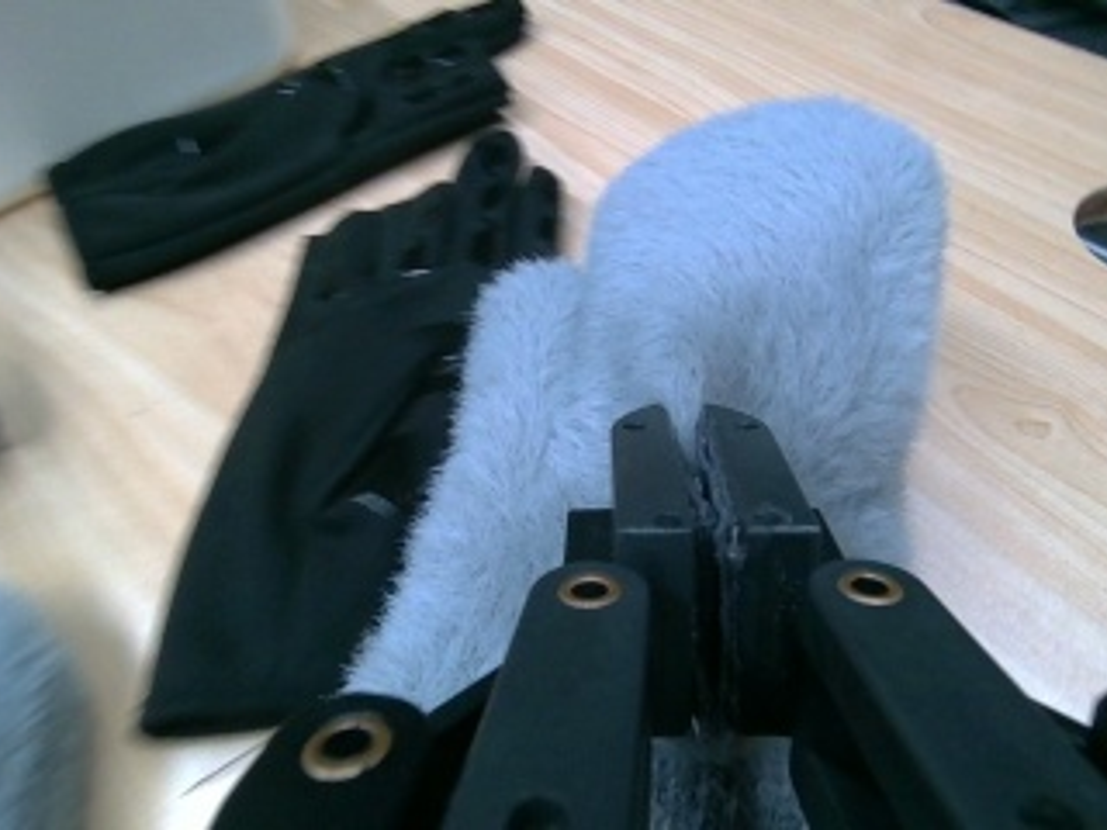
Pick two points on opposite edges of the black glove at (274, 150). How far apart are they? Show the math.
Actual size ~ 17.4 cm
Endpoints: (72, 229), (491, 66)
Apparent size = sqrt((491 - 72)**2 + (229 - 66)**2) = 450 px
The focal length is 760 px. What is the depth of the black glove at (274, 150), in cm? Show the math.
Distance from the camera = focal length * actual size / apparent size = 760 * 17.4 / 450 = 29.4 cm
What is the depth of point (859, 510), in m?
0.15
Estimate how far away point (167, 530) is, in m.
0.22
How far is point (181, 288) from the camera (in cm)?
28.0
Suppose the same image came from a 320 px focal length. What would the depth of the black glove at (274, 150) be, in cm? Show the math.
Distance from the camera = focal length * actual size / apparent size = 320 * 17.4 / 450 = 12.4 cm
